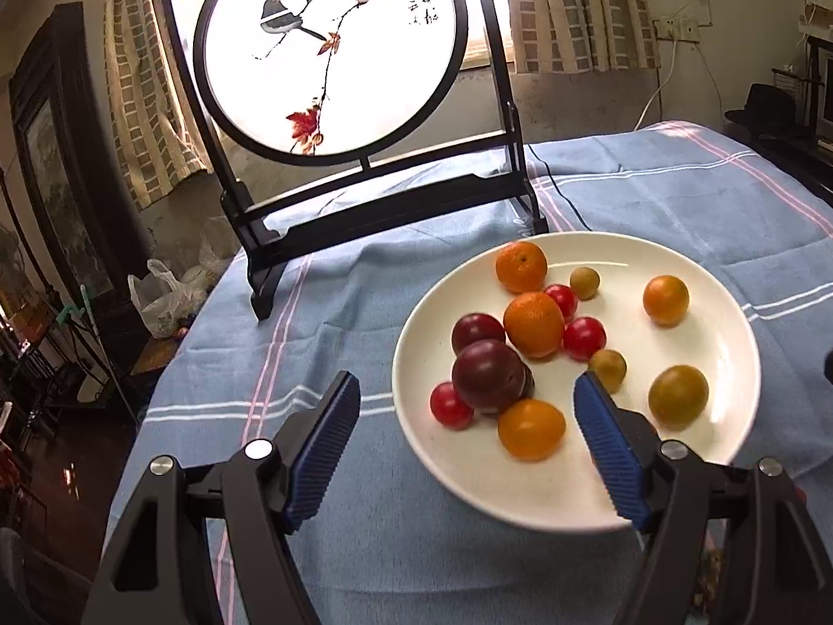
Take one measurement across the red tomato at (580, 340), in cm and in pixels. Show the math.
True size ≈ 3.1 cm
Edge pixels: (566, 352), (601, 324)
Apparent size = sqrt((601 - 566)^2 + (352 - 324)^2) = 45 px
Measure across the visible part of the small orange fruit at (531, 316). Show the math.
True size ≈ 4.6 cm
Edge pixels: (520, 294), (549, 354)
Apparent size = sqrt((549 - 520)^2 + (354 - 294)^2) = 67 px
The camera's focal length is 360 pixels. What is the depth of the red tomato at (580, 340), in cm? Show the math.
Distance from the camera = focal length * true size / apparent size = 360 * 3.1 / 45 = 24.8 cm
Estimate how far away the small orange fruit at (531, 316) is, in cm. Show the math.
Distance from the camera = focal length * true size / apparent size = 360 * 4.6 / 67 = 24.7 cm
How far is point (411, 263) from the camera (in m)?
0.402
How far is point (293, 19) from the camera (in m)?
0.266
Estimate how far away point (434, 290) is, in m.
0.297
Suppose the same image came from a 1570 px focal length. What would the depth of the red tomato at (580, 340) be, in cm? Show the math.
Distance from the camera = focal length * true size / apparent size = 1570 * 3.1 / 45 = 108.2 cm
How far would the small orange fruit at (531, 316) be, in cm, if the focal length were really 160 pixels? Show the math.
Distance from the camera = focal length * true size / apparent size = 160 * 4.6 / 67 = 11.0 cm
